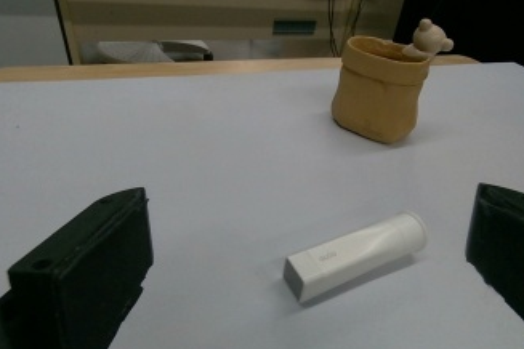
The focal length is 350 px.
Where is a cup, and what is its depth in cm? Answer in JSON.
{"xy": [380, 87], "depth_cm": 30.2}
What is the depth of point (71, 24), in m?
1.191
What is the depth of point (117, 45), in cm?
171.7
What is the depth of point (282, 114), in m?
0.355
